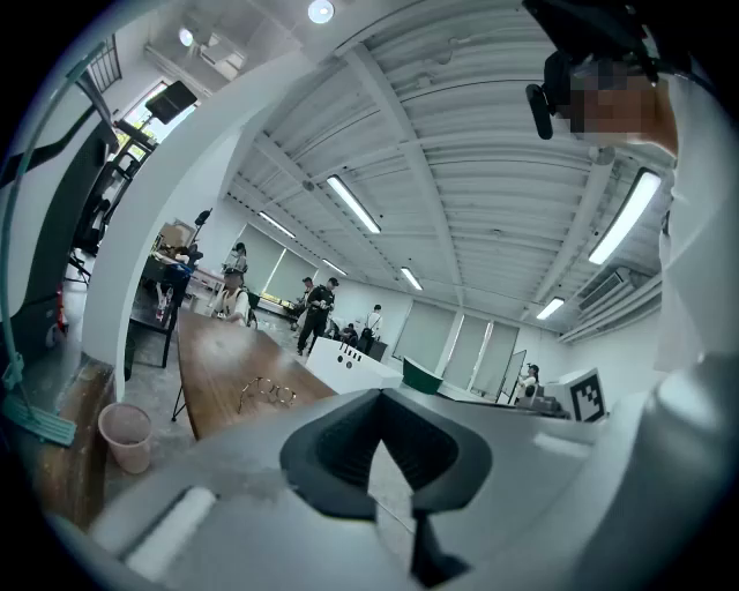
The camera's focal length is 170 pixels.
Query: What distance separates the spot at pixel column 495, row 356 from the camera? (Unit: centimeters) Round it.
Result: 384 centimeters
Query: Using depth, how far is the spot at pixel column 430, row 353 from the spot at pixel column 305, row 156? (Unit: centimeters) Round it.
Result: 492 centimeters
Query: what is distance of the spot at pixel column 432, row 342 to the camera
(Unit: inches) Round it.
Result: 175 inches
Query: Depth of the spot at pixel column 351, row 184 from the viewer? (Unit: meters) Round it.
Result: 2.35 meters
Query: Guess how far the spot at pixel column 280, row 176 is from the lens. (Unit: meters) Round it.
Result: 2.62 meters
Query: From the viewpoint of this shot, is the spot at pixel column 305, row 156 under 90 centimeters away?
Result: no
